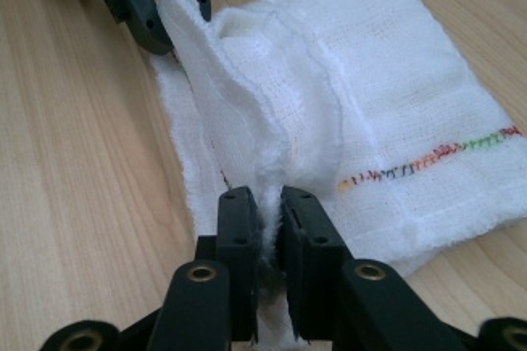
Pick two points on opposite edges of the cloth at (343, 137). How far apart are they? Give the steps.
Actual size: about 13.1 cm
Endpoints: (173, 137), (526, 137)
Size in pixels = 526 - 173 = 353 px
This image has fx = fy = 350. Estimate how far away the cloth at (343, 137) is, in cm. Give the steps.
Distance from the camera = focal length * actual size / size in pixels = 350 * 13.1 / 353 = 13.0 cm
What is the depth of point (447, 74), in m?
0.127
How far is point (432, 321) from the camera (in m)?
0.055
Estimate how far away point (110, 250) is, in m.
0.125
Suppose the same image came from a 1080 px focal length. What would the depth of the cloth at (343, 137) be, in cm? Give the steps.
Distance from the camera = focal length * actual size / size in pixels = 1080 * 13.1 / 353 = 40.1 cm
